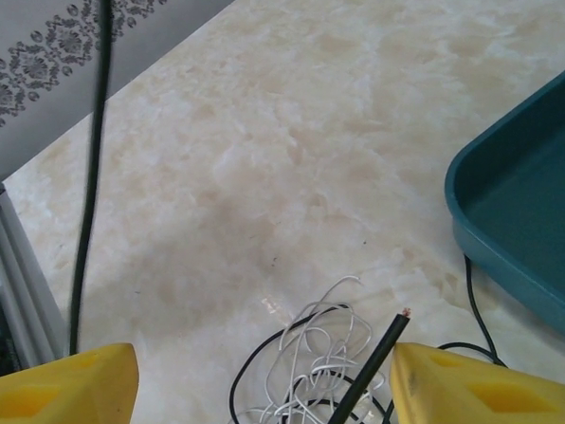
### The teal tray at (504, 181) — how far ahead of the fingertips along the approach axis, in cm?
21.6 cm

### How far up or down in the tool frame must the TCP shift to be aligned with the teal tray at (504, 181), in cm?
3.0 cm down

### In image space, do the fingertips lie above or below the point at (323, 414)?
above

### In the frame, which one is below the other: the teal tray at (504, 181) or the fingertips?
the fingertips

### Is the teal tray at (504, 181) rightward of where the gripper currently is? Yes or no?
yes

